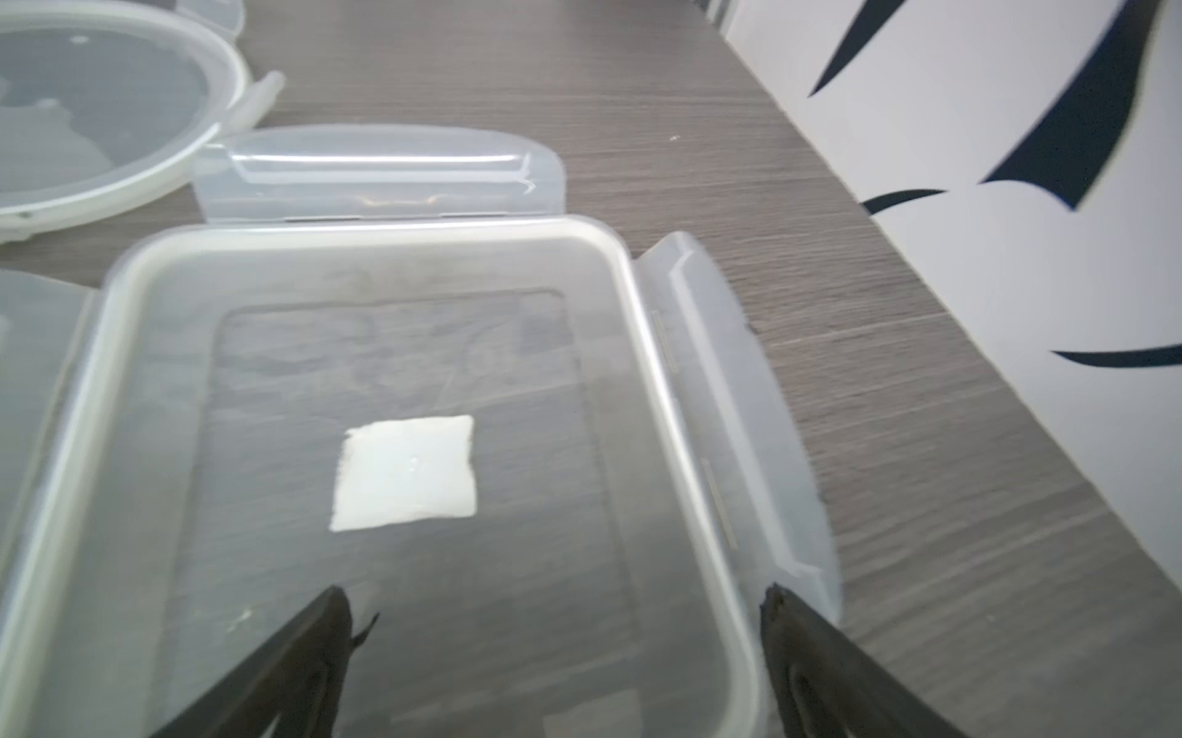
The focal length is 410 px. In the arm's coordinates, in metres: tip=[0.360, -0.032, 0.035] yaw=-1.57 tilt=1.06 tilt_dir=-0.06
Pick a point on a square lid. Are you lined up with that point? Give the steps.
Square lid: at (395, 395)
Going straight down, the gripper lands at: (570, 617)
Offset right in the picture ≈ -0.059 m
Offset up in the picture ≈ 0.058 m
Picture right, in the arm's axes = (cos(yaw), sin(yaw)) = (cos(-1.57), sin(-1.57)) = (0.001, -1.000)
Picture up, in the arm's axes = (-sin(yaw), cos(yaw)) = (1.000, 0.001)
Move = offset right · picture right + offset up · picture up = -0.059 · (0.001, -1.000) + 0.058 · (1.000, 0.001) = (0.058, 0.059) m
New position = tip + move = (0.360, -0.032) + (0.058, 0.059) = (0.418, 0.027) m
Length of the move = √(0.058² + 0.059²) = 0.083 m
Lined up (within 0.02 m)? 0.083 ≥ 0.02, so no
